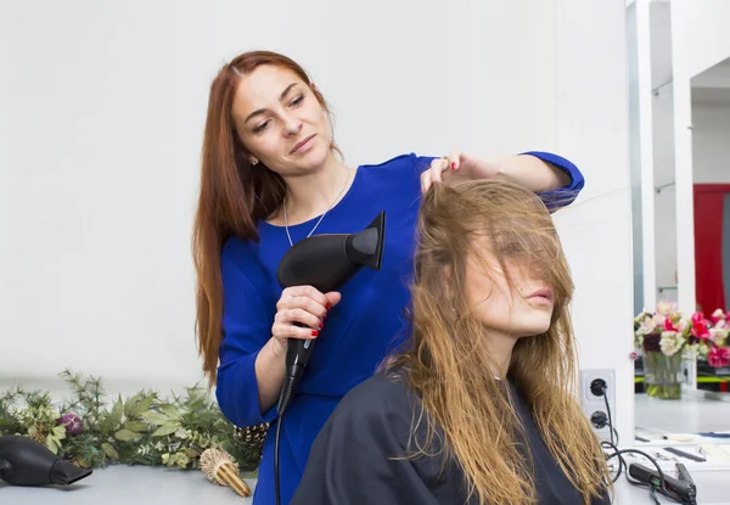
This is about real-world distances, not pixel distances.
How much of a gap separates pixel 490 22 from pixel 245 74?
1.04 metres

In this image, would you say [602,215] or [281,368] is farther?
[602,215]

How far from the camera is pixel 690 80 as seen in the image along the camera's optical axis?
246 cm

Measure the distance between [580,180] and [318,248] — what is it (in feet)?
1.74

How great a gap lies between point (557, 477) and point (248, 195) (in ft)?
2.52

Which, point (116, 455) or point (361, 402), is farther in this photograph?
point (116, 455)

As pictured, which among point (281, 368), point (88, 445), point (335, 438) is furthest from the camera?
point (88, 445)

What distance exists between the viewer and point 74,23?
2229mm

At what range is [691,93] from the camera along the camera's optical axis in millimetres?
2461

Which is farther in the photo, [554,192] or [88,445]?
[88,445]

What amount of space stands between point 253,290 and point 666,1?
1.72 metres

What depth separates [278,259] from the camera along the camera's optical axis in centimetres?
142

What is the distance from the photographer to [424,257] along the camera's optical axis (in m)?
1.19

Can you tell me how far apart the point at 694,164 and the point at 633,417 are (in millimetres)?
841

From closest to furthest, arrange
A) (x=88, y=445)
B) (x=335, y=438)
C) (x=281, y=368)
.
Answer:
(x=335, y=438)
(x=281, y=368)
(x=88, y=445)

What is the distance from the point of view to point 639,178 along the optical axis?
91.2 inches

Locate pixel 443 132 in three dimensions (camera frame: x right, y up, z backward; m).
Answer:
(0.22, 0.34, -2.21)

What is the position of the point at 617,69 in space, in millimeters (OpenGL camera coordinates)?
(712, 515, -2211)

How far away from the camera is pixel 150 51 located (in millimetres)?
2230

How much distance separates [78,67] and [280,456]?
1.38 m

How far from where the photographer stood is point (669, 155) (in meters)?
2.40

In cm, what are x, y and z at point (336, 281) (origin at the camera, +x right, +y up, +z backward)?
(-4, -5, -123)

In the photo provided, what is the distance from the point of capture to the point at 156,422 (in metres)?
2.09
